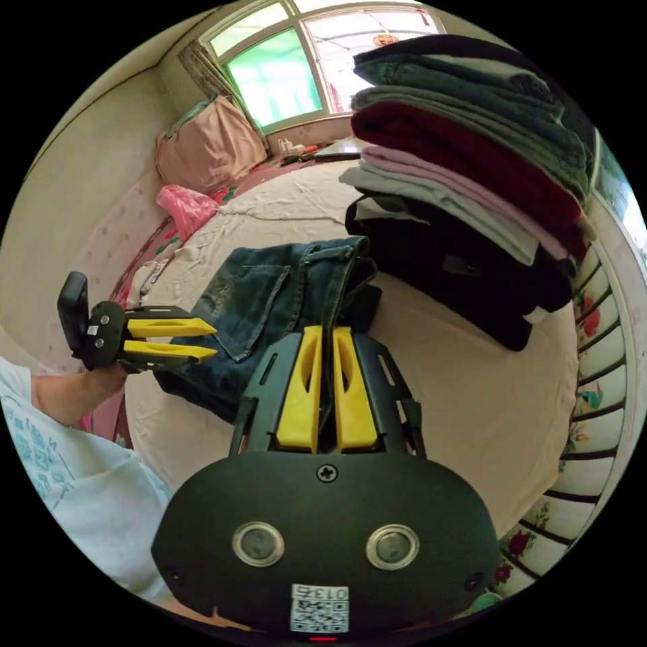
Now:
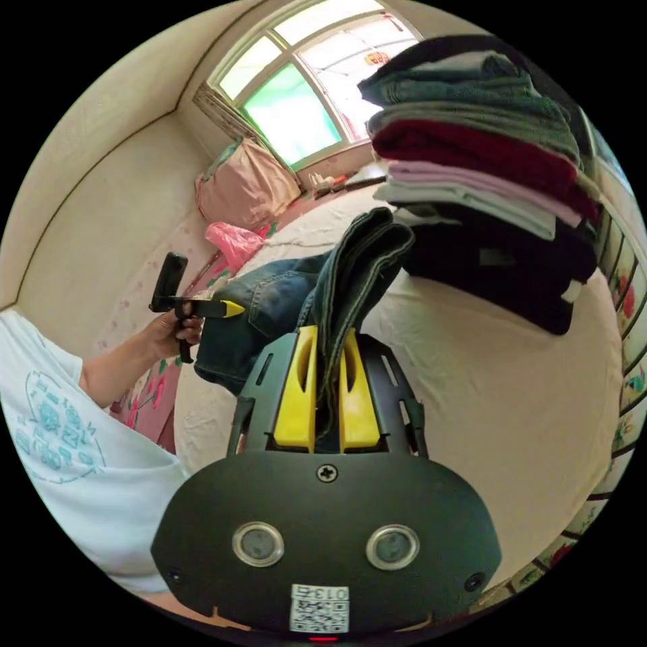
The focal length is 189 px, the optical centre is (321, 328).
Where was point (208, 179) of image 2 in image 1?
[171, 137]
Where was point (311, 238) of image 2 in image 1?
[267, 210]
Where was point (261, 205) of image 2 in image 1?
[221, 167]
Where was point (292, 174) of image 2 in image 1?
[261, 137]
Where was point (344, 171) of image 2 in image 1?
[317, 141]
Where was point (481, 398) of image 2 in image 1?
[425, 404]
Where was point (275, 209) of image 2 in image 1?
[237, 172]
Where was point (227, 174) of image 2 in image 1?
[192, 132]
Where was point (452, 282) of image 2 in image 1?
[410, 281]
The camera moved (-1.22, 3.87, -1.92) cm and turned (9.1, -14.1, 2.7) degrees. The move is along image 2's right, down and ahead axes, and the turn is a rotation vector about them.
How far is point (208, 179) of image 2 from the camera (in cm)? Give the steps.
Same point in image 1: (171, 137)
Lens distortion: too large to triangulate
Estimated depth ≈ 158.0 cm
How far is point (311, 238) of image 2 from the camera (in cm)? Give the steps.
Same point in image 1: (267, 210)
Lens distortion: too large to triangulate
Estimated depth ≈ 69.7 cm
